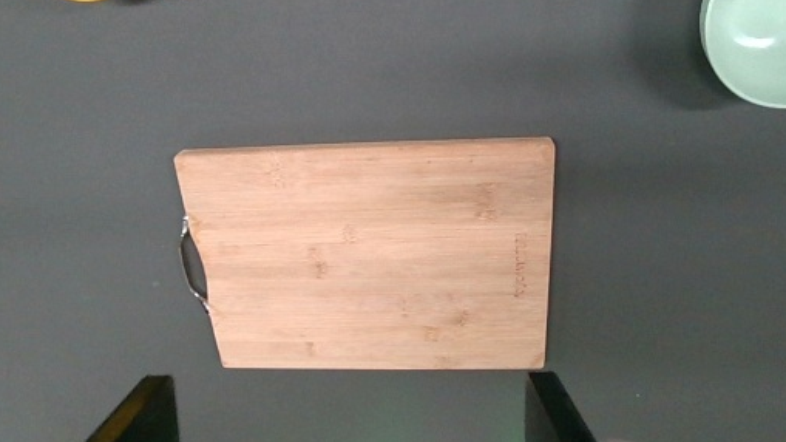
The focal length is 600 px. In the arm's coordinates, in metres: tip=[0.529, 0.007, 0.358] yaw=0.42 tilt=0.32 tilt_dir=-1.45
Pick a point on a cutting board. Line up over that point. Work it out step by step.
Cutting board: at (352, 255)
Where the gripper would land: (418, 92)
Offset right in the image ~ -0.060 m
Offset up in the image ~ -0.149 m
Image right, in the arm's axes = (cos(yaw), sin(yaw)) = (cos(0.42), sin(0.42)) = (0.913, 0.408)
Image up, in the arm's axes = (-sin(yaw), cos(yaw)) = (-0.408, 0.913)
Move = offset right * image right + offset up * image up = -0.060 * (0.913, 0.408) + (-0.149) * (-0.408, 0.913) = (0.006, -0.161) m
New position = tip + move = (0.529, 0.007) + (0.006, -0.161) = (0.535, -0.154) m
Length of the move = sqrt(0.006**2 + (-0.161)**2) = 0.161 m
Lined up before moving (within 0.02 m)? 0.161 >= 0.02, so no
